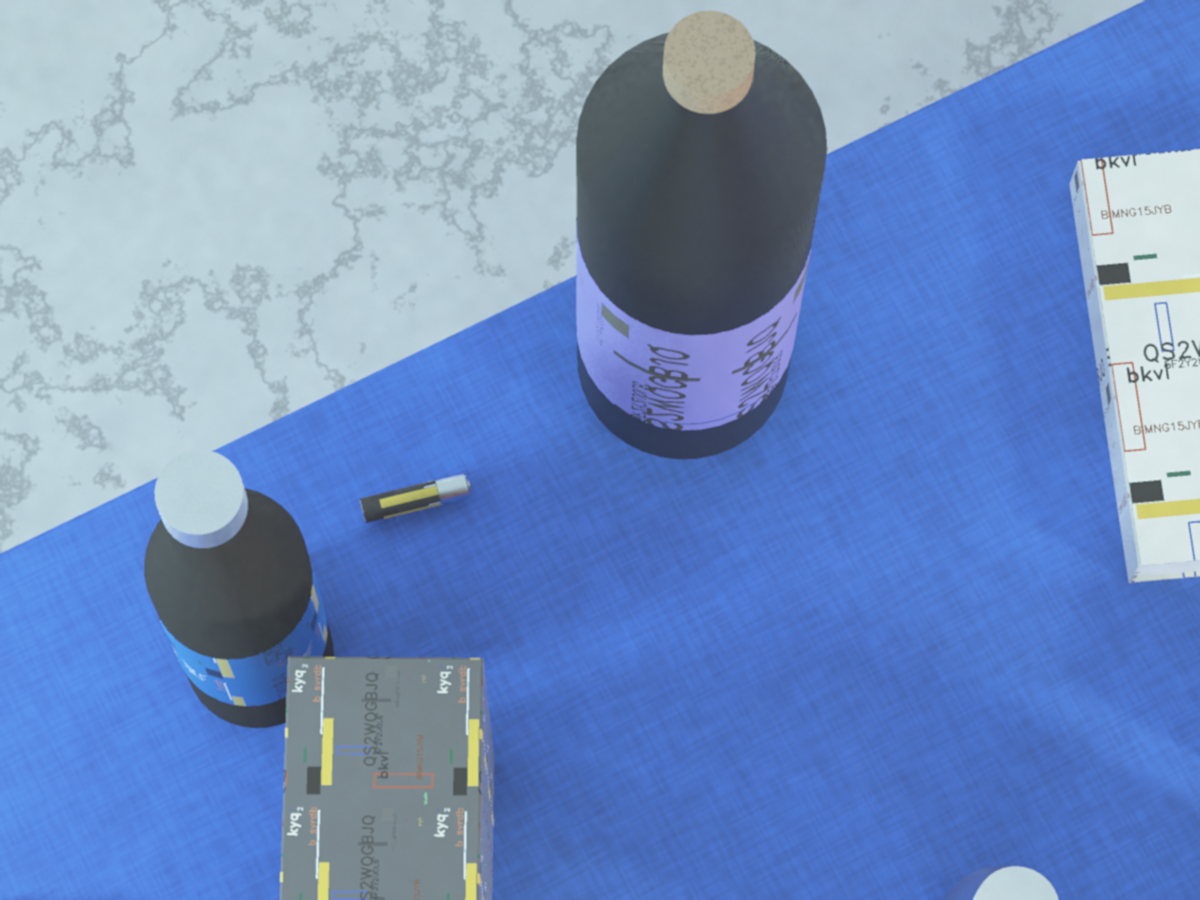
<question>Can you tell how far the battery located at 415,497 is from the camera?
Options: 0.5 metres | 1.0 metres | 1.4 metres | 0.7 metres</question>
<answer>1.4 metres</answer>
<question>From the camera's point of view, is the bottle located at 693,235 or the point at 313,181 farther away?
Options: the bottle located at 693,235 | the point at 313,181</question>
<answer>the point at 313,181</answer>
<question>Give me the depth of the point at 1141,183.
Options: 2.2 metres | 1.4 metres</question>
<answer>1.4 metres</answer>
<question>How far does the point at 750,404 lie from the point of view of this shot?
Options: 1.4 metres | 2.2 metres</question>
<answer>1.4 metres</answer>
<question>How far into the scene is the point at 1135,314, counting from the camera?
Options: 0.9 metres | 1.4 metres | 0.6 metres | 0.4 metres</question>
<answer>1.4 metres</answer>
